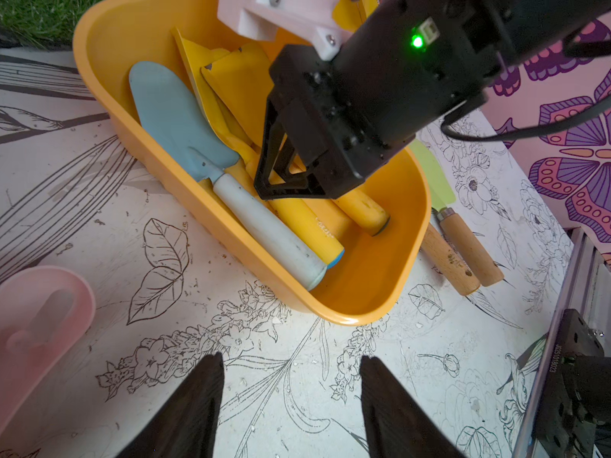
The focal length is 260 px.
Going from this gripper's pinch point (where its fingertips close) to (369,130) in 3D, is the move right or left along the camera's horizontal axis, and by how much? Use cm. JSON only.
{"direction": "right", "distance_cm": 3.5}

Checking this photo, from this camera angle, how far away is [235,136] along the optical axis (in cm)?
19.8

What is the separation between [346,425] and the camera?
19.7 centimetres

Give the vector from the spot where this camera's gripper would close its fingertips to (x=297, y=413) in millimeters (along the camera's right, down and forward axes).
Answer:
(-2, 73, 87)

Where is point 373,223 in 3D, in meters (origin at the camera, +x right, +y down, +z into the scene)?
(0.057, -0.005, 0.223)

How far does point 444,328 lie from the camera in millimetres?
273

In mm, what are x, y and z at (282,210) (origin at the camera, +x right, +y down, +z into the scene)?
(-18, -13, 189)

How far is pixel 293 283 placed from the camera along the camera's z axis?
0.442 feet

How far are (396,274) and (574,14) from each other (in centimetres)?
13.3

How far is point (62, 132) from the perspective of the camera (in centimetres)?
16.8

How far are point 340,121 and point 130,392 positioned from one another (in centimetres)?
18.1

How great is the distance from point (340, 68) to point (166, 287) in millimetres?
162

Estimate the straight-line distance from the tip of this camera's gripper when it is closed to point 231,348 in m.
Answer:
0.097

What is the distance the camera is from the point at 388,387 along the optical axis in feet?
0.253

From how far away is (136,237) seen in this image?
0.558 ft

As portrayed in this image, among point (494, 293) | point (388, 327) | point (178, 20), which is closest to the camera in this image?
point (178, 20)

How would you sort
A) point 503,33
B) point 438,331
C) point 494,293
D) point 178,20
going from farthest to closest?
point 494,293, point 438,331, point 178,20, point 503,33

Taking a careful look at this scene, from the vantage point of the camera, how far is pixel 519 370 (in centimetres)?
30.3

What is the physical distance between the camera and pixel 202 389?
3.09 inches

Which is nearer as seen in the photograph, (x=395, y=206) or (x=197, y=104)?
(x=197, y=104)

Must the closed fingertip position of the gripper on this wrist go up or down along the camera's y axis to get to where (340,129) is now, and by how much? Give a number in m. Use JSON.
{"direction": "up", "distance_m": 0.091}

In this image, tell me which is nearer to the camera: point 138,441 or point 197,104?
point 138,441

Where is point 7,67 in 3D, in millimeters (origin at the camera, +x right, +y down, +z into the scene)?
(-204, -104, 164)

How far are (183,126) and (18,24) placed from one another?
0.370ft

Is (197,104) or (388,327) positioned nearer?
(197,104)

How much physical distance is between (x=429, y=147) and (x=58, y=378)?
1.381 feet

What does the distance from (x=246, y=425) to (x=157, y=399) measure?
0.191ft
